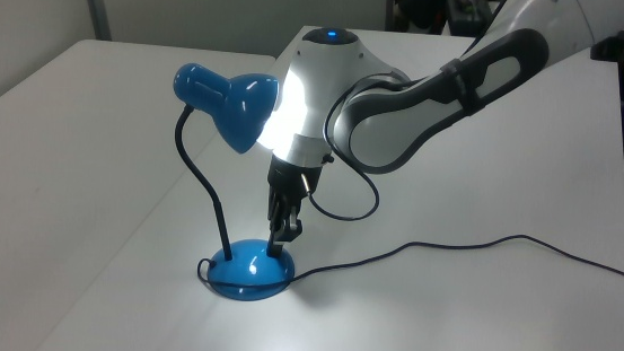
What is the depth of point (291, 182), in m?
0.965
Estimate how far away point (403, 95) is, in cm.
80.3
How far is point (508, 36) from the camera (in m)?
0.765
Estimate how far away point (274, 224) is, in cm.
102.7
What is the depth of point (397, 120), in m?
0.801
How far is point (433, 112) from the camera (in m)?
0.796
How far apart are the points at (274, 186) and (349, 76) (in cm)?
19.4
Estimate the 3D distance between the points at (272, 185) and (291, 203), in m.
0.038
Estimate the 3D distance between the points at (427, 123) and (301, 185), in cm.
22.5
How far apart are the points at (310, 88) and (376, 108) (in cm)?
11.0
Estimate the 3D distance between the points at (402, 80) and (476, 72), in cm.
12.9
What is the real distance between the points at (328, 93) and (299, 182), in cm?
14.2
